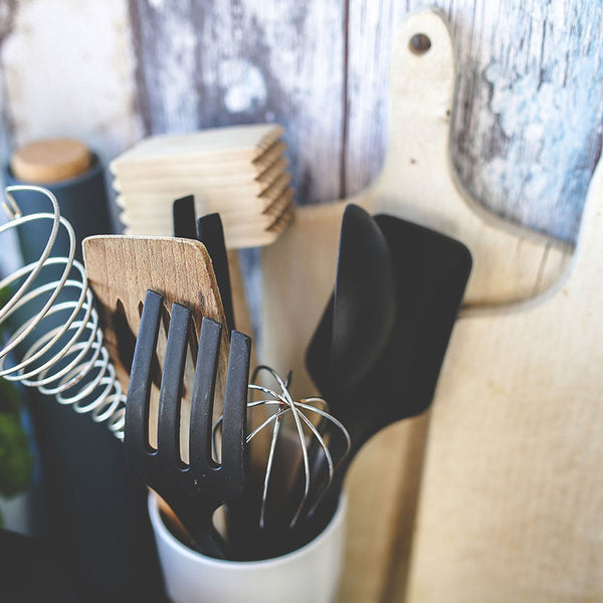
From the viewpoint of this photo, the white ceramic utensil holder near <253, 576> is 537 mm away.
The range from the camera to the black spatula near <406, 340> is 567 mm.
The distance separating the black spatula near <406, 340> and the small wire whisk near <302, 435> is roughly 105 mm.
In the real scene, the white ceramic utensil holder near <253, 576> and the point at <468, 484> are separated by 156 mm, point to point.
